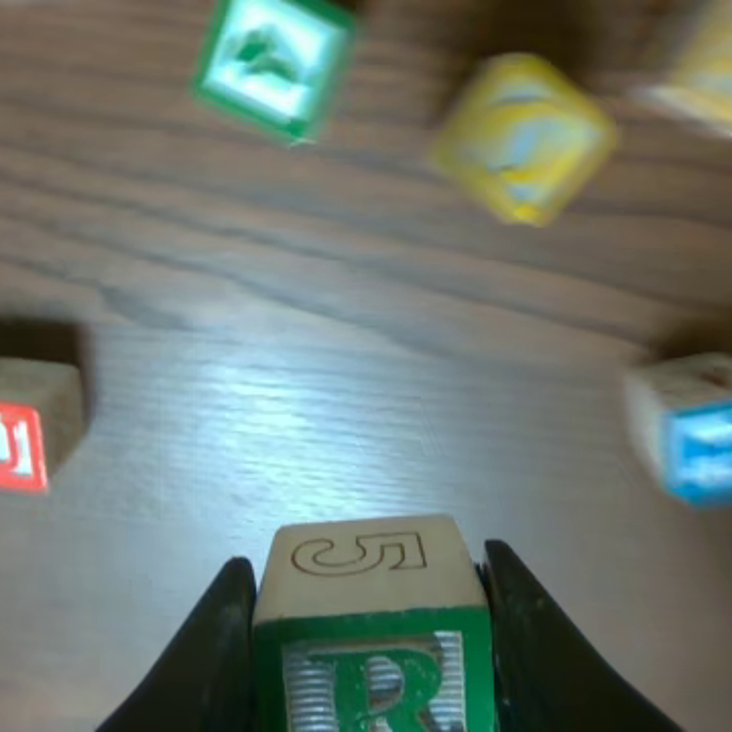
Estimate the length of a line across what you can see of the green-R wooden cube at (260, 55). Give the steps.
Actual size ~ 3.1 cm
Edges: (209, 38), (336, 80)
Apparent size = sqrt((336 - 209)**2 + (80 - 38)**2) = 134 px
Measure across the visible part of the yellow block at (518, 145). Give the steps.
Actual size ~ 3.3 cm
Edges: (477, 197), (568, 83)
Apparent size = sqrt((568 - 477)**2 + (197 - 83)**2) = 146 px
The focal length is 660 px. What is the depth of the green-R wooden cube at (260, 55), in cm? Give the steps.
Distance from the camera = focal length * actual size / apparent size = 660 * 3.1 / 134 = 15.3 cm
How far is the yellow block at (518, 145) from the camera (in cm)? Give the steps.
Distance from the camera = focal length * actual size / apparent size = 660 * 3.3 / 146 = 14.9 cm
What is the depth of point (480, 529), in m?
0.239
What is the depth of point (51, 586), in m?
0.264
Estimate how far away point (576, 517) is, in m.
0.235
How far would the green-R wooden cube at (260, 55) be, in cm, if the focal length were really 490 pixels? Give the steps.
Distance from the camera = focal length * actual size / apparent size = 490 * 3.1 / 134 = 11.3 cm
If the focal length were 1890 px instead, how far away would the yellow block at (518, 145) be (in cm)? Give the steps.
Distance from the camera = focal length * actual size / apparent size = 1890 * 3.3 / 146 = 42.7 cm
